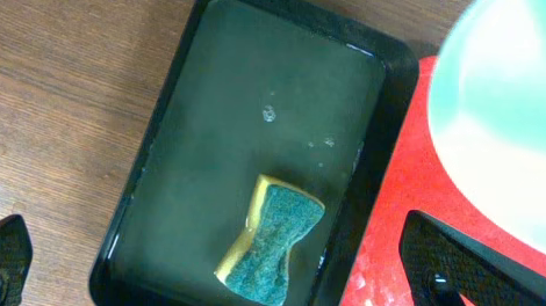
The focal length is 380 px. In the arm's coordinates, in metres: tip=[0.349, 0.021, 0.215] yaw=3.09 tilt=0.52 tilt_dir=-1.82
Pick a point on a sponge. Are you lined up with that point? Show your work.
Sponge: pixel (285, 210)
Going straight down, the gripper lands at: (186, 155)
Offset right in the picture ≈ 0.077 m
Offset up in the picture ≈ -0.041 m
Picture right, in the arm's axes = (cos(yaw), sin(yaw)) = (cos(3.09), sin(3.09)) = (-0.999, 0.052)
Picture up, in the arm's axes = (-sin(yaw), cos(yaw)) = (-0.052, -0.999)
Move = offset right * picture right + offset up * picture up = 0.077 * (-0.999, 0.052) + (-0.041) * (-0.052, -0.999) = (-0.075, 0.045) m
Goal = tip + move = (0.349, 0.021) + (-0.075, 0.045) = (0.274, 0.066) m
Length of the move = sqrt((-0.075)^2 + 0.045^2) = 0.087 m
Lined up (within 0.02 m)? 0.087 >= 0.02, so no
